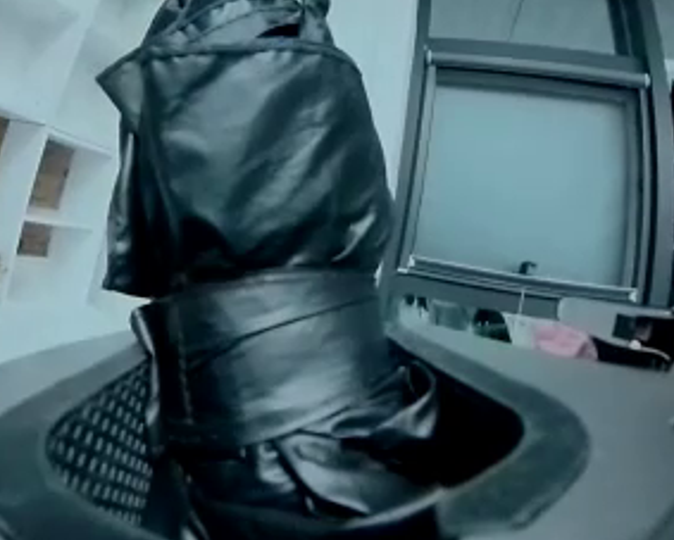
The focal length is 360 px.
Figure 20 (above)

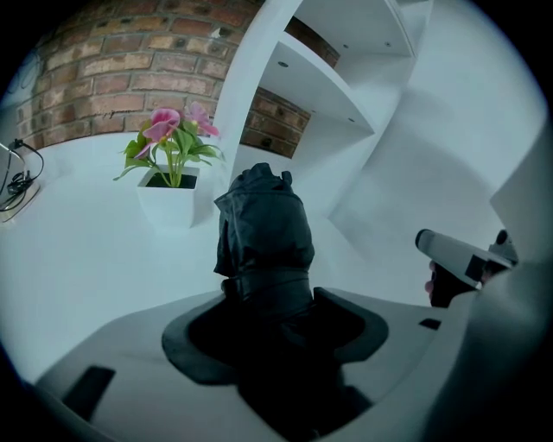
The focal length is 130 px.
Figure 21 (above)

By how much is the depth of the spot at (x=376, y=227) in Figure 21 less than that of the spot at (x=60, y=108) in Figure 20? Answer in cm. 54.6 centimetres
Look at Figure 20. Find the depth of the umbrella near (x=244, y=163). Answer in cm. about 8.6 centimetres
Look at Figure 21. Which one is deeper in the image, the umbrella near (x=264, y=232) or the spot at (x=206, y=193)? the spot at (x=206, y=193)
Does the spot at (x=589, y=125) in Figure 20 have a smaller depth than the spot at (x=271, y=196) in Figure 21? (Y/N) N
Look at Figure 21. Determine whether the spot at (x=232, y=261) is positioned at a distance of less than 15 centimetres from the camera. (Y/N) Y
